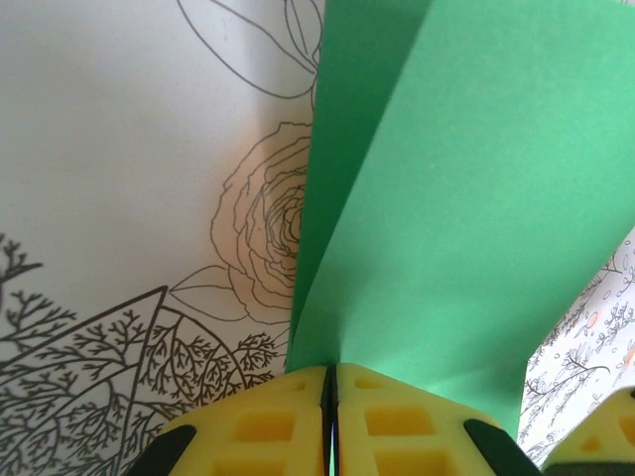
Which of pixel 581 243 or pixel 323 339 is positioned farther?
pixel 581 243

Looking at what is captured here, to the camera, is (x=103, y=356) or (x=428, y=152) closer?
(x=103, y=356)

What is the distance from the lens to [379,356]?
99 mm

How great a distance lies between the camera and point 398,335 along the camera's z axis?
99 millimetres

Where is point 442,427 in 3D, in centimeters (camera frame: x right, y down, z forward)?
(1.9, 3.0, 6.1)

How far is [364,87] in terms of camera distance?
6.9cm

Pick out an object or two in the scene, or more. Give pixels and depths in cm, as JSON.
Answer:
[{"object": "paper", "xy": [466, 228], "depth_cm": 9.9}]

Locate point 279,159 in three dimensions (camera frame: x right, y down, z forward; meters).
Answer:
(-0.007, -0.014, 0.067)

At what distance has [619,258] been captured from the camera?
17.3cm

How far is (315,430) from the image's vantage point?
61mm

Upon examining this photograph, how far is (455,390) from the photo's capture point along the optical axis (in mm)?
126

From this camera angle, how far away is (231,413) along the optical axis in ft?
0.220

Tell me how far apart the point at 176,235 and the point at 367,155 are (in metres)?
0.038

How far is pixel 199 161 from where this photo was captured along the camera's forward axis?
60 mm

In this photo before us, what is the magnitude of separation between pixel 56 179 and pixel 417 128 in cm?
6.3

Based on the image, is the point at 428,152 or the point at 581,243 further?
the point at 581,243

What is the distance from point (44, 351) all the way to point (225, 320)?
0.028 meters
